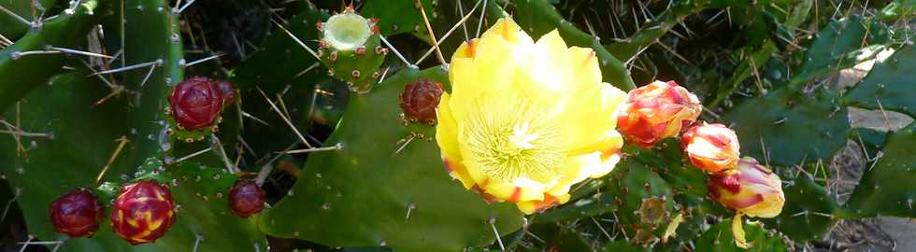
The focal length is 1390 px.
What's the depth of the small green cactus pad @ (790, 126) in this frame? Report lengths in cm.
89.4
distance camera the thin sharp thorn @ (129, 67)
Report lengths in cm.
66.8
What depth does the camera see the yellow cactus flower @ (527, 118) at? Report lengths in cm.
57.9
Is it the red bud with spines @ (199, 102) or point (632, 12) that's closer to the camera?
red bud with spines @ (199, 102)
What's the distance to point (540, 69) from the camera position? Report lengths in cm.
56.8
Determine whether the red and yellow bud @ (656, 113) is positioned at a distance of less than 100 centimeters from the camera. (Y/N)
Y
